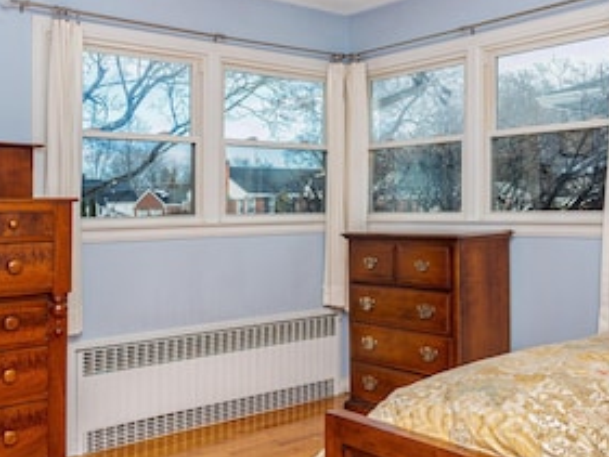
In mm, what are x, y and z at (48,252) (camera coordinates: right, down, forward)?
(-1024, 94, 2948)

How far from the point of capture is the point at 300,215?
4.38 m

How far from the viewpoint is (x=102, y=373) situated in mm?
3605

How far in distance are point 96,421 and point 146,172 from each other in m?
1.29

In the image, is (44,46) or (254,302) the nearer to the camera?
(44,46)

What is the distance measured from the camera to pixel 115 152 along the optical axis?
12.3ft

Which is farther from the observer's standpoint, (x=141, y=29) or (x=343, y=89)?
(x=343, y=89)

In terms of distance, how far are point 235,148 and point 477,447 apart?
2956 mm

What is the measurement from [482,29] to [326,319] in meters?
1.94

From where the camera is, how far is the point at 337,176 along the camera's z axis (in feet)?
14.5

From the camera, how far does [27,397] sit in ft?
9.55

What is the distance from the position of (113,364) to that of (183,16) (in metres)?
1.87

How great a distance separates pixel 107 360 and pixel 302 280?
49.9 inches

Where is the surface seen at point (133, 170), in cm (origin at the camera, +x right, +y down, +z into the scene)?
(-89, -31, 381)

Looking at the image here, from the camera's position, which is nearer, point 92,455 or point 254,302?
point 92,455

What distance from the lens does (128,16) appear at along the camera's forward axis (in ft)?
12.1

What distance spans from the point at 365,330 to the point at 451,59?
1594mm

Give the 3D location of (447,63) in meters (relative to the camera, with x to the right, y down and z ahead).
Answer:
(0.82, -0.94, 4.04)

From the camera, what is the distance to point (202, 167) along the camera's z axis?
13.1ft

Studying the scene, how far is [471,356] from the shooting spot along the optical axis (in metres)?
3.51

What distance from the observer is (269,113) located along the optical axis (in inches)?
170
